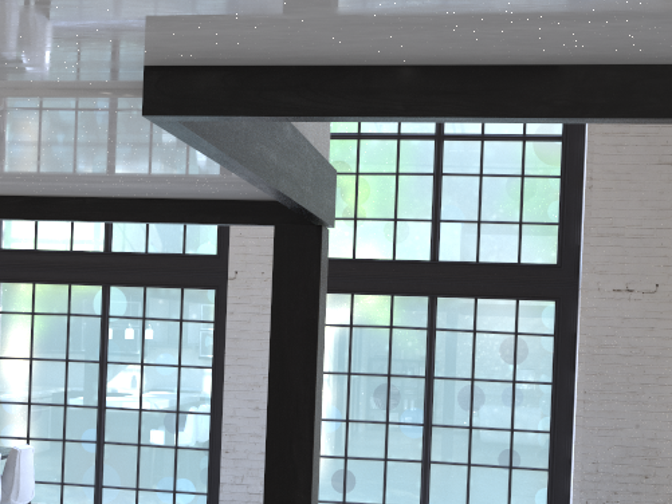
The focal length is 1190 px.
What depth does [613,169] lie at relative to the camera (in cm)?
1011

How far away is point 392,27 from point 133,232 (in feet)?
31.0

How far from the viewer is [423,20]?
1667 millimetres

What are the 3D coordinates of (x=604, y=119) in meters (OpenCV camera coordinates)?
(0.42, -0.20, 1.90)

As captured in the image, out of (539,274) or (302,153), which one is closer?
(302,153)

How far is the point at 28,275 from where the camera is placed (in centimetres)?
1100

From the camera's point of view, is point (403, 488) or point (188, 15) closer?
point (188, 15)

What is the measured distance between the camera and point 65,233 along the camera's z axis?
36.2 ft

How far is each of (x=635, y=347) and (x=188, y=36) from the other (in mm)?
8691

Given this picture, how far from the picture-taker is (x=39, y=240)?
1108 centimetres

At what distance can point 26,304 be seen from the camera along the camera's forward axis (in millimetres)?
11056

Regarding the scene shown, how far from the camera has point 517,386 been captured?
34.1 feet

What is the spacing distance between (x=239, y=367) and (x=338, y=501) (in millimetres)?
1501

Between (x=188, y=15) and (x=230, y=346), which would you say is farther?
(x=230, y=346)

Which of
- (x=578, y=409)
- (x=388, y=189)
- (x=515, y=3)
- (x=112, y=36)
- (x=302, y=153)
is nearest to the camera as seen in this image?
(x=515, y=3)

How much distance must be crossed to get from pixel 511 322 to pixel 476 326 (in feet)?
0.99

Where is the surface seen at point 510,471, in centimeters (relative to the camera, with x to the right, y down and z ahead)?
(152, 191, 1034)

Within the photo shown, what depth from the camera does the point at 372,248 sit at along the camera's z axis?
10659 mm

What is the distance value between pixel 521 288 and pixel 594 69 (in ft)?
28.2

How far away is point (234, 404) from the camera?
10.4 m

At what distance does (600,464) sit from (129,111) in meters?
8.23

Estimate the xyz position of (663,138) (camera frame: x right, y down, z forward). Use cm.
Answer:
(269, -92, 1008)

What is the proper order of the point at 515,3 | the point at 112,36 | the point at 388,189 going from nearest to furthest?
1. the point at 515,3
2. the point at 112,36
3. the point at 388,189
